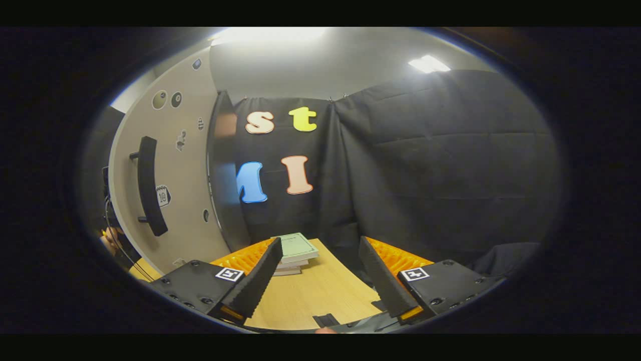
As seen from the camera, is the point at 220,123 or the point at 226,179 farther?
the point at 226,179

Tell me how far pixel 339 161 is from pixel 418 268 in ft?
3.351

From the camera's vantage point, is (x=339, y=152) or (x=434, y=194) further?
(x=339, y=152)

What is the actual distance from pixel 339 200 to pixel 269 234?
538mm

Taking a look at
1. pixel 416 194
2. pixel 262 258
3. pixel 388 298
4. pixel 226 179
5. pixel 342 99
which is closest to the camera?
pixel 388 298

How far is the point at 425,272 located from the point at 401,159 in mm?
748

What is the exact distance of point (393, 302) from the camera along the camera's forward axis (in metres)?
0.069

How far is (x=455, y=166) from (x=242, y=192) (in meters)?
1.101

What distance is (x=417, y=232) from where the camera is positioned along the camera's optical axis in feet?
2.246

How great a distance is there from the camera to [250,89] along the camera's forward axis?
879 mm

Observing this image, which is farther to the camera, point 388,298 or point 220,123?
point 220,123

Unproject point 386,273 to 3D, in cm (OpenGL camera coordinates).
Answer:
(4.4, -5.5, -8.6)

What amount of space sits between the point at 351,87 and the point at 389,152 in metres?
0.804

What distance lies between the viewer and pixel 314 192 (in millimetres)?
1079

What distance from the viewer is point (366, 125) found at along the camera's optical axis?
81.5 centimetres

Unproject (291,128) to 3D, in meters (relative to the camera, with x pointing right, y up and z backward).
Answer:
(-0.158, 0.485, -0.958)

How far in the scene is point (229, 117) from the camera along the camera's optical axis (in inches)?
17.94

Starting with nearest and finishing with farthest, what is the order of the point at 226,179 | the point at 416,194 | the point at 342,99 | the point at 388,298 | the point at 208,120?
the point at 388,298 → the point at 208,120 → the point at 226,179 → the point at 416,194 → the point at 342,99

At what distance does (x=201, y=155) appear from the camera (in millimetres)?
307

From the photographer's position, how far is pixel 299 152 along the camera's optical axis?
1000mm

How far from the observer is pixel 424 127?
53.8cm

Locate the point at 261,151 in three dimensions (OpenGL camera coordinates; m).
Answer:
(-0.327, 0.306, -0.918)

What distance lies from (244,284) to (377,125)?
35.68 inches
